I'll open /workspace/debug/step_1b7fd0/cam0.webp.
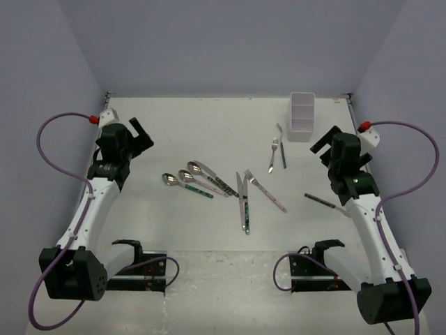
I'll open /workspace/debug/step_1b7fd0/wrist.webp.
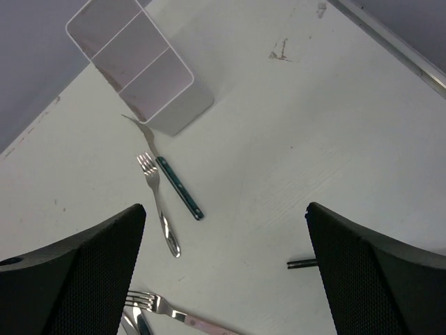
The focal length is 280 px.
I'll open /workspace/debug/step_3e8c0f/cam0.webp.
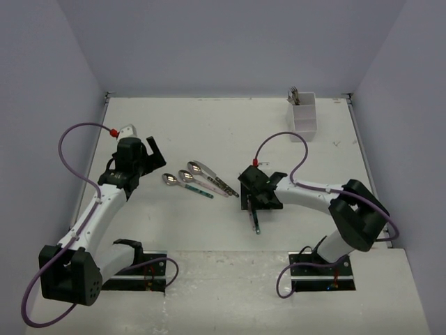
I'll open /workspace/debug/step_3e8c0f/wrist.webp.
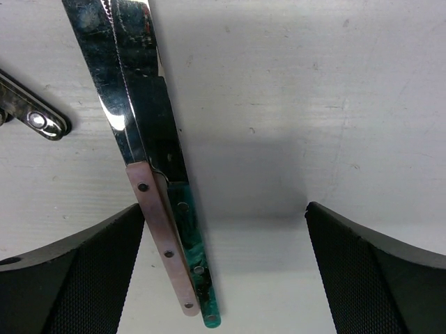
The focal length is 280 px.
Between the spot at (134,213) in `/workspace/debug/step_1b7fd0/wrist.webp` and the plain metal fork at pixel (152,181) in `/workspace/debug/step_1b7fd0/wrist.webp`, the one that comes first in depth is the spot at (134,213) in `/workspace/debug/step_1b7fd0/wrist.webp`.
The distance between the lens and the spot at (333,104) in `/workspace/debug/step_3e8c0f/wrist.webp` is 13 centimeters.
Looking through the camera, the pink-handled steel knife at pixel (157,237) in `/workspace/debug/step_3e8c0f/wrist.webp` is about 15 centimeters away.
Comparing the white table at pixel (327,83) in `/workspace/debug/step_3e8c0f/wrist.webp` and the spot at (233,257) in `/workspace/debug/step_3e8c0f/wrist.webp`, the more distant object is the spot at (233,257) in `/workspace/debug/step_3e8c0f/wrist.webp`.
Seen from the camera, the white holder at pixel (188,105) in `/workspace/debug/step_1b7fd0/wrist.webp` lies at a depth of 38 centimeters.
